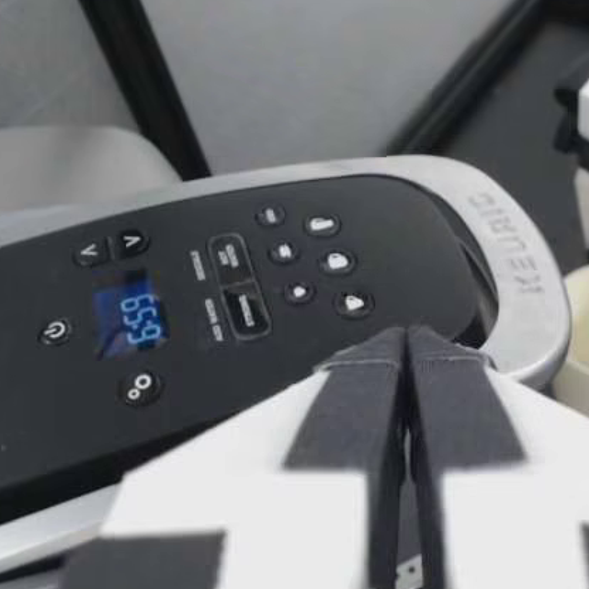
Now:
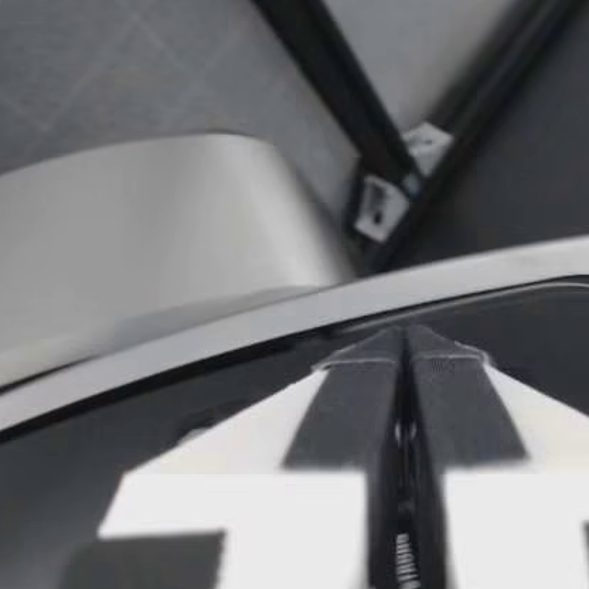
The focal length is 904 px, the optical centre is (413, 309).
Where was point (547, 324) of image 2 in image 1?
[348, 193]
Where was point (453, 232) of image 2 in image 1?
hidden
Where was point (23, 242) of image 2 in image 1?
out of view
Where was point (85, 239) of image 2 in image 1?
[2, 173]
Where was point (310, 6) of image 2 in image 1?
[182, 125]
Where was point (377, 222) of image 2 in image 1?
hidden
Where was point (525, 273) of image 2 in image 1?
[334, 170]
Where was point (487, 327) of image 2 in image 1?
[306, 193]
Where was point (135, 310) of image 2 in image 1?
[39, 207]
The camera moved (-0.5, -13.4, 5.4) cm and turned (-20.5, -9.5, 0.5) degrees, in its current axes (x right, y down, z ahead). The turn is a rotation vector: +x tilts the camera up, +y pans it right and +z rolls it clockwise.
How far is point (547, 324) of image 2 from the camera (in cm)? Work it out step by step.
In image 1: (348, 193)
Lens distortion: small
Without the rotation = (348, 193) rotated by (20.5, 9.5, -0.5) degrees = (499, -169)
Shift in y = -169 - 324 = -493 px
Pixels from centre = -169 - 309 = -478 px
Depth = (focal length · move down - pixels from centre · move ahead) / shift = (904 · (-13.4) - (-478) · 5.4) / (-493) = (-12113.6 - (-2581.2)) / (-493) = -9532.4 / (-493) = 19.3 cm
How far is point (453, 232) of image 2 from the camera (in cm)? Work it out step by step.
In image 1: hidden, so can't triangulate
Estimated depth ≈ 52.3 cm
